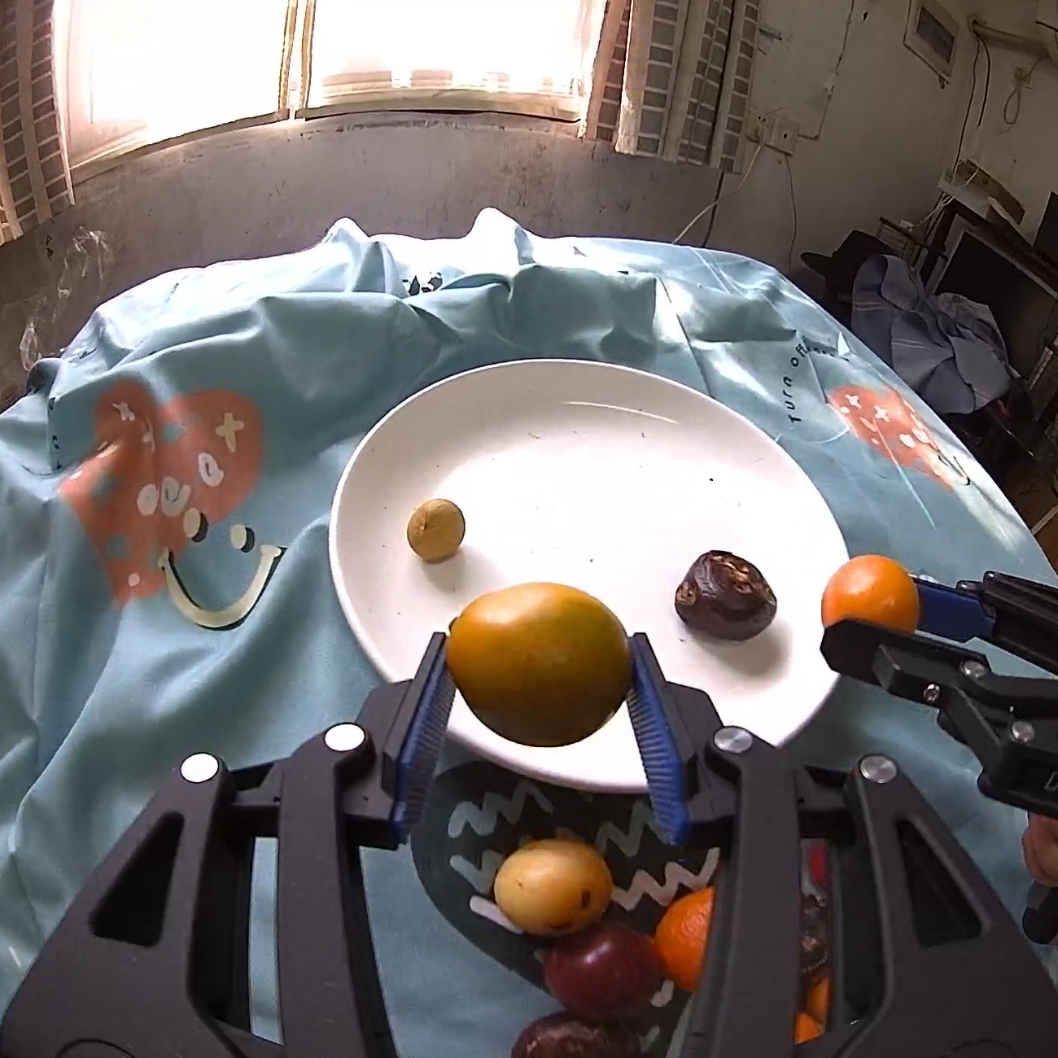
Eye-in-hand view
Q: Which of the yellow fruit seen at x=539, y=659 or the orange fruit seen at x=873, y=589 could be slid right, as the camera sees it, without getting any closer to the other?
A: the orange fruit
Q: Wedging a spacer between the yellow fruit seen at x=539, y=659 and the orange fruit seen at x=873, y=589, should it be placed just left or right of the orange fruit seen at x=873, y=589 in the image?
A: left
